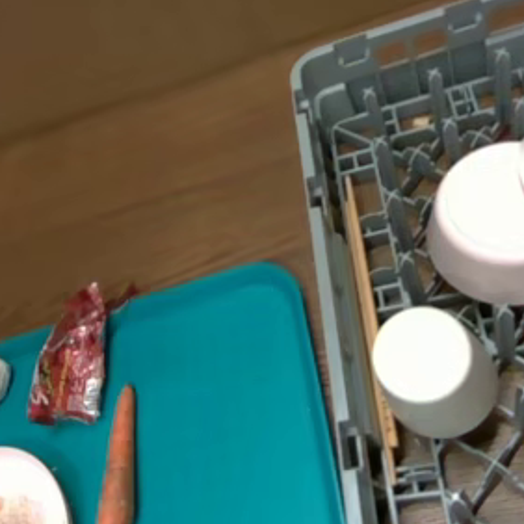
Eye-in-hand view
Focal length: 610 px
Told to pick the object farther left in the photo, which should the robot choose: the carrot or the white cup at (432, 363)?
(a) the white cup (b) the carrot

b

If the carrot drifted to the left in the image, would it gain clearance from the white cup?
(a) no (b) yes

b

